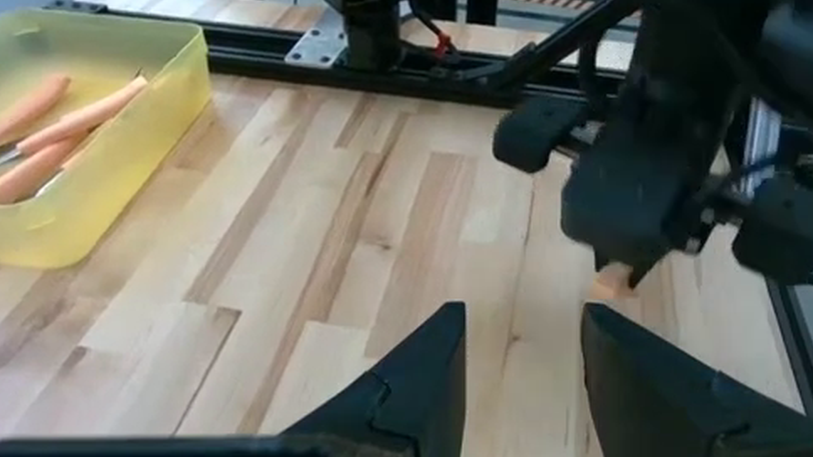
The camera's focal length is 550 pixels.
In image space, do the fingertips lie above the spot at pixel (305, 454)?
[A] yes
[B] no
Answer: A
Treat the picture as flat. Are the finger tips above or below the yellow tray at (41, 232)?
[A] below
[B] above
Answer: A
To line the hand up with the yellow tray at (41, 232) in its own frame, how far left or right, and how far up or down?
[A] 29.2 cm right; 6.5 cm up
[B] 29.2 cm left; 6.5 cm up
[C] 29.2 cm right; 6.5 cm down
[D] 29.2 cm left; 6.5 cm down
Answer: D
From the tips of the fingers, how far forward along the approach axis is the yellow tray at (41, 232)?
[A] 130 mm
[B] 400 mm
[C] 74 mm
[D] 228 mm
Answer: D
